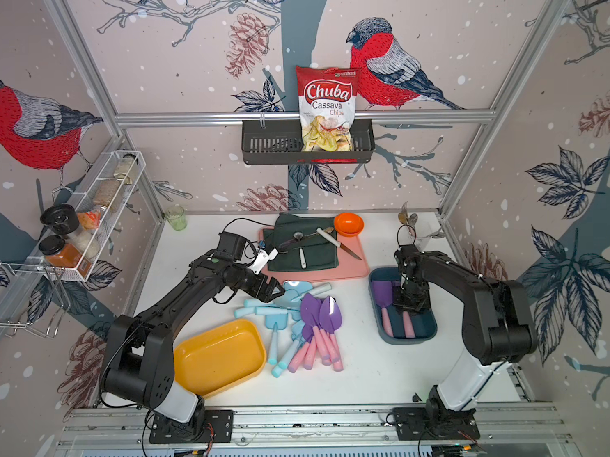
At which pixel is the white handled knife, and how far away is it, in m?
(331, 239), 1.120 m
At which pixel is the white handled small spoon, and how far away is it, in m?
(303, 263), 1.057 m
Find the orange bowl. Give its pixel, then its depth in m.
(345, 224), 1.129 m
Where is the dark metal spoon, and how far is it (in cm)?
(296, 236), 115.2 cm
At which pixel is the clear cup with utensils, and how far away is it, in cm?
(410, 220), 102.9 cm
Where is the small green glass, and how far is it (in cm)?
(175, 214), 118.6 cm
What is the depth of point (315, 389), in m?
0.821
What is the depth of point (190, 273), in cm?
60.0
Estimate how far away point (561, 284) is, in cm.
74.9
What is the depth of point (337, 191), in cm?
123.1
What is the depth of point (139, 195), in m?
1.142
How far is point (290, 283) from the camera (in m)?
0.993
